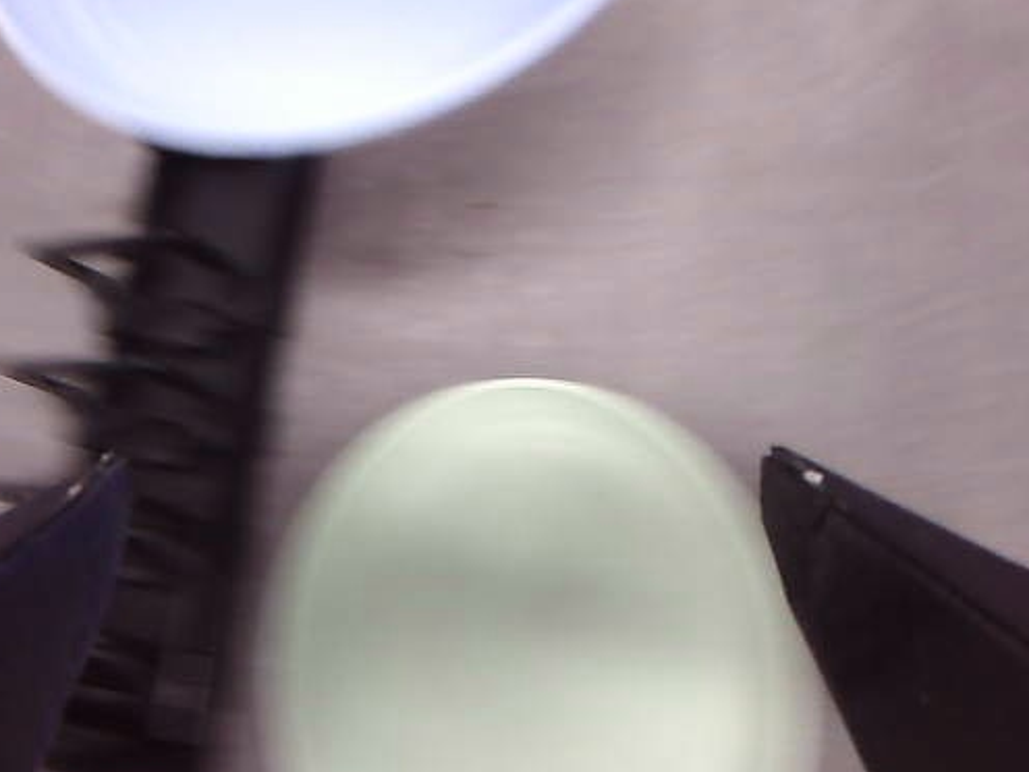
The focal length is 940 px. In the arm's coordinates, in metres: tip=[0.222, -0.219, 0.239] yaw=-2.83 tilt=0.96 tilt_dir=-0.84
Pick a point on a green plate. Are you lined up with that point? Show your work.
Green plate: at (536, 592)
Spot straight below the gripper: (810, 659)
Offset right in the image ~ -0.093 m
Offset up in the image ~ 0.029 m
Image right, in the arm's axes = (cos(yaw), sin(yaw)) = (cos(-2.83), sin(-2.83)) = (-0.952, -0.307)
Image up, in the arm's axes = (-sin(yaw), cos(yaw)) = (0.307, -0.952)
Move = offset right * image right + offset up * image up = -0.093 * (-0.952, -0.307) + 0.029 * (0.307, -0.952) = (0.097, 0.001) m
Goal = tip + move = (0.222, -0.219) + (0.097, 0.001) = (0.319, -0.218) m
Distance to move = sqrt(0.097**2 + 0.001**2) = 0.097 m
Lined up (within 0.02 m)? 0.097 >= 0.02, so no
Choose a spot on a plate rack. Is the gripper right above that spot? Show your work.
Plate rack: at (185, 482)
Spot straight below the gripper: (810, 659)
Offset right in the image ~ -0.260 m
Offset up in the image ~ 0.092 m
Image right, in the arm's axes = (cos(yaw), sin(yaw)) = (cos(-2.83), sin(-2.83)) = (-0.952, -0.307)
Image up, in the arm's axes = (-sin(yaw), cos(yaw)) = (0.307, -0.952)
Move = offset right * image right + offset up * image up = -0.260 * (-0.952, -0.307) + 0.092 * (0.307, -0.952) = (0.276, -0.008) m
Goal = tip + move = (0.222, -0.219) + (0.276, -0.008) = (0.498, -0.227) m
Distance to move = sqrt(0.276**2 + (-0.008)**2) = 0.276 m
Lined up (within 0.02 m)? 0.276 >= 0.02, so no
